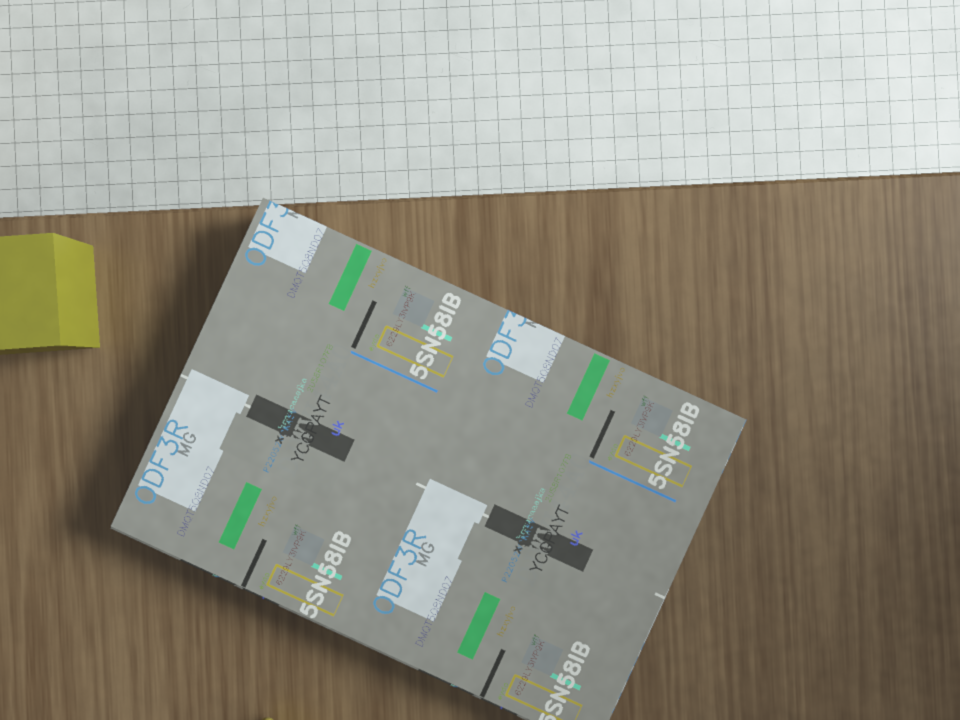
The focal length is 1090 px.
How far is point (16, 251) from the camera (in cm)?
40.4
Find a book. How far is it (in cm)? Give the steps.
Position in the image: (427, 472)
Edges: (186, 363), (670, 585)
Apparent size = √((670 − 186)² + (585 − 363)²) = 532 px
Physical size ≈ 20.4 cm
Distance from the camera = focal length × physical size / apparent size = 1090 × 20.4 / 532 = 41.8 cm
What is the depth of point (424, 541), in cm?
41.8
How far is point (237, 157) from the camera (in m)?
1.089
